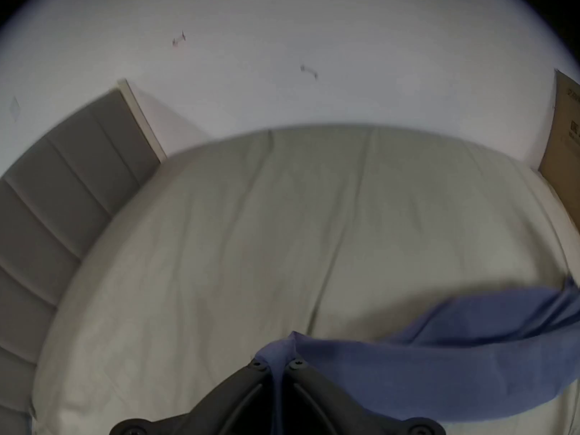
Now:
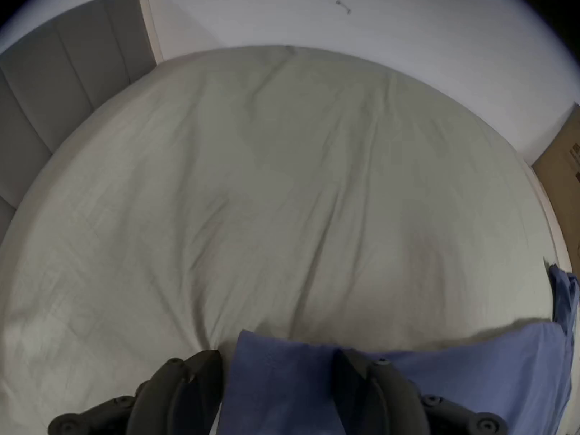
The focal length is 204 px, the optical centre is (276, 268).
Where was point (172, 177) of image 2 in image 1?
[169, 353]
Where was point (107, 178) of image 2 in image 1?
[127, 335]
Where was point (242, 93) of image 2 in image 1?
[215, 237]
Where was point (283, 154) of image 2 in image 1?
[240, 335]
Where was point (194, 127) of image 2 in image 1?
[179, 294]
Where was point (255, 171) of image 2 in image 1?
[220, 356]
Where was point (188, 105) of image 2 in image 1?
[174, 255]
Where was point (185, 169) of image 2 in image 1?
[176, 346]
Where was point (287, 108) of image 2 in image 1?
[250, 262]
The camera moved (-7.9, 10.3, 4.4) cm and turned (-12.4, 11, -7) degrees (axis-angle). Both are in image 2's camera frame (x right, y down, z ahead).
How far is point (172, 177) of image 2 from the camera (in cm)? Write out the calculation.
In image 1: (169, 353)
Lens distortion: too large to triangulate
Depth by eye ~ 13.2 cm
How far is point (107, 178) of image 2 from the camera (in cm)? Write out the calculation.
In image 1: (127, 335)
Lens distortion: too large to triangulate
Depth by eye ~ 13.8 cm
